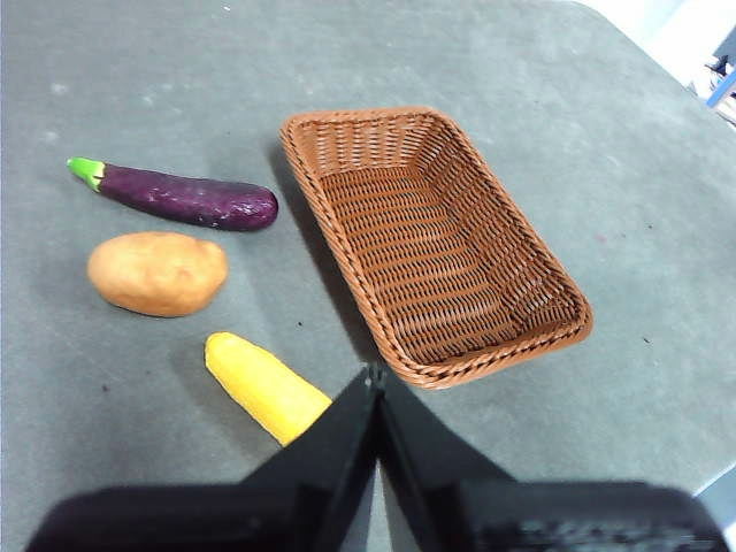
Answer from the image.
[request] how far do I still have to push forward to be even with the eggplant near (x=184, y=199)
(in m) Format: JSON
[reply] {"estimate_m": 0.316}
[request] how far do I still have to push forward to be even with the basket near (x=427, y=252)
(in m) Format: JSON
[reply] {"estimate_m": 0.371}
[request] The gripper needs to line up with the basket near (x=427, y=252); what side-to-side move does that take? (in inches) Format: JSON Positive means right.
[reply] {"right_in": 1.9}
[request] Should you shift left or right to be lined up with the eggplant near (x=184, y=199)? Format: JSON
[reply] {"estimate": "left"}
